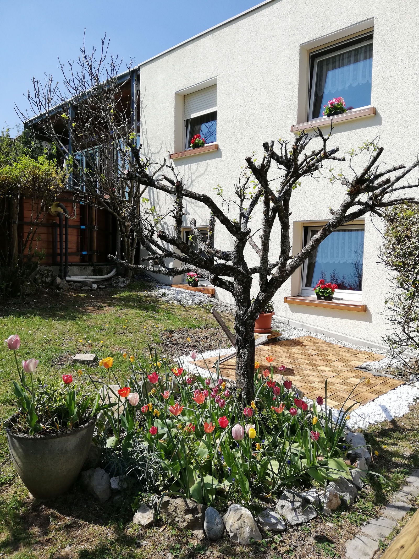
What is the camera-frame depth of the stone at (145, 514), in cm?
215.4
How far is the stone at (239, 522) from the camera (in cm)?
206.8
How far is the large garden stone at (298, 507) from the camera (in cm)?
223.6
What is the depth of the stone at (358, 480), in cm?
252.4
